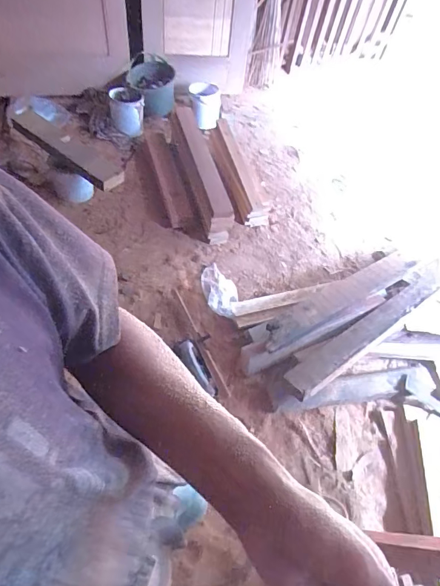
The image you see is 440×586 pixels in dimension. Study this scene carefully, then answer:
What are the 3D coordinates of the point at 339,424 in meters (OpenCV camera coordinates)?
(0.419, 0.459, 1.390)

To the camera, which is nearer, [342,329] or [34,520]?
[34,520]

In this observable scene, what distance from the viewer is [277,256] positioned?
1779mm

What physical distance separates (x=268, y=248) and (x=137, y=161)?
747 mm

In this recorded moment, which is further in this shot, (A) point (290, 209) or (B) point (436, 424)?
(A) point (290, 209)

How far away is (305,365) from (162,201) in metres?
0.997

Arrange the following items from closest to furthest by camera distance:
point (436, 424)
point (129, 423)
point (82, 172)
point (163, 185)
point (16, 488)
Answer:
point (16, 488)
point (129, 423)
point (436, 424)
point (82, 172)
point (163, 185)

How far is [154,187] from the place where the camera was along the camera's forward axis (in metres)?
1.853

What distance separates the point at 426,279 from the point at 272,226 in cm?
71.7

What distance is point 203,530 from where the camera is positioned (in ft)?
3.991

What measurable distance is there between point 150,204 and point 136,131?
40.1cm

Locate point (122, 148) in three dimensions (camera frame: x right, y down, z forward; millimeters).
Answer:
(-473, -699, 1918)

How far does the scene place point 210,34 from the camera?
6.523 feet

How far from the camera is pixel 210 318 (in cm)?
154.9

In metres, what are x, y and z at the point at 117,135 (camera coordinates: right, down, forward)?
(-0.500, -0.769, 1.933)

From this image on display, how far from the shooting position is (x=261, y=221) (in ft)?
6.267

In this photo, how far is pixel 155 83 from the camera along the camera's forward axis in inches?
77.99

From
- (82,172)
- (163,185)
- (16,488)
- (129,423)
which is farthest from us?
(163,185)

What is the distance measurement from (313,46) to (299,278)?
1423mm

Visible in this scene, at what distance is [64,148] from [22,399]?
158.2cm

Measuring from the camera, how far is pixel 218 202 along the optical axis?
67.08 inches

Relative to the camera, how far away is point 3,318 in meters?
0.215
